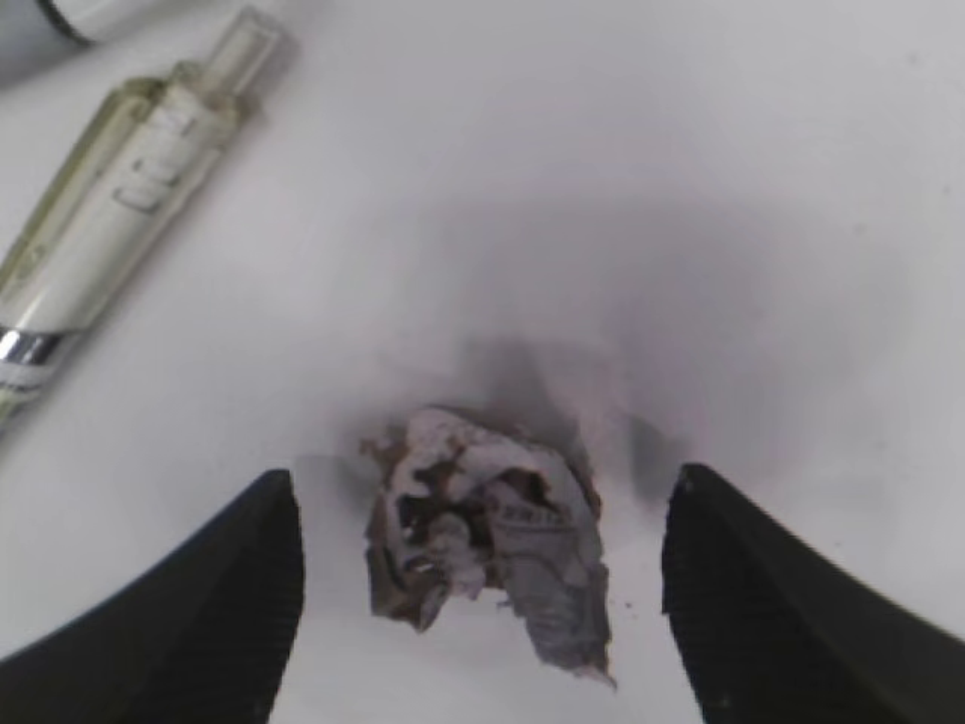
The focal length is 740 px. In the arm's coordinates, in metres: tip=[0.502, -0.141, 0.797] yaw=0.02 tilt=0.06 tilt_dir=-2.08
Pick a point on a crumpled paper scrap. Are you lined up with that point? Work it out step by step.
Crumpled paper scrap: at (483, 549)
Going straight down, the gripper lands at: (478, 489)
Gap right in the picture ≈ 0.001 m
Gap up in the picture ≈ 0.000 m
Picture right, in the arm's axes = (cos(yaw), sin(yaw)) = (cos(0.02), sin(0.02)) = (1.000, 0.020)
Picture up, in the arm's axes = (-sin(yaw), cos(yaw)) = (-0.020, 1.000)
Move = gap right * picture right + gap up * picture up = 0.001 * (1.000, 0.020) + 0.000 * (-0.020, 1.000) = (0.001, 0.000) m
New position = tip + move = (0.502, -0.141) + (0.001, 0.000) = (0.503, -0.141) m
Length of the move = sqrt(0.001^2 + 0.000^2) = 0.001 m
Lined up (within 0.02 m)? 0.001 < 0.02, so yes
